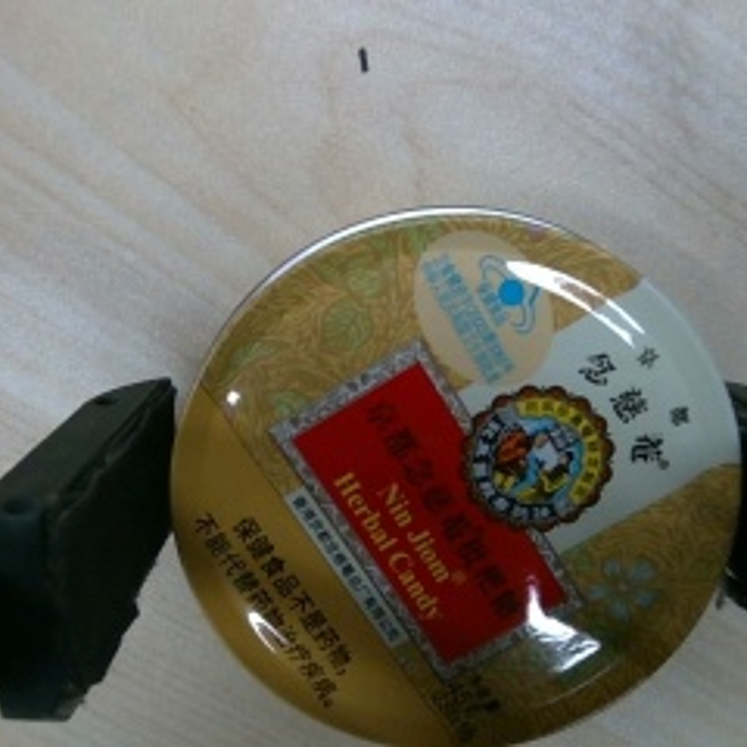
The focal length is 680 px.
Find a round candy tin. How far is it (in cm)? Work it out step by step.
Position in the image: (459, 459)
Endpoints: (175, 476), (739, 476)
Apparent span = 739 - 175 = 564 px
Actual span ~ 6.0 cm
Depth = focal length * actual span / apparent span = 680 * 6.0 / 564 = 7.2 cm
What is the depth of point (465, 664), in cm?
8.3
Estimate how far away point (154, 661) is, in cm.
11.4
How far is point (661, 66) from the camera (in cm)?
9.4
